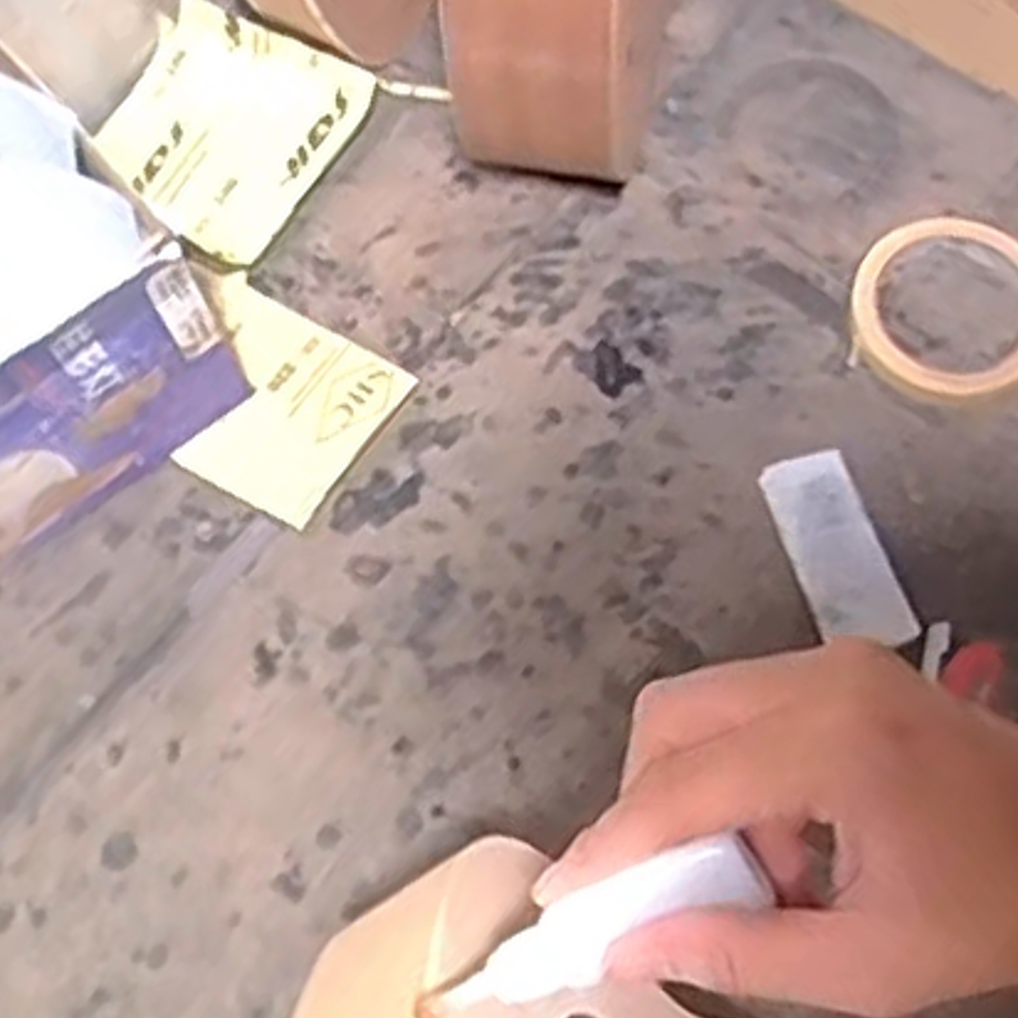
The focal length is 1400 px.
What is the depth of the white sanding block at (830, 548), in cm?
66.8
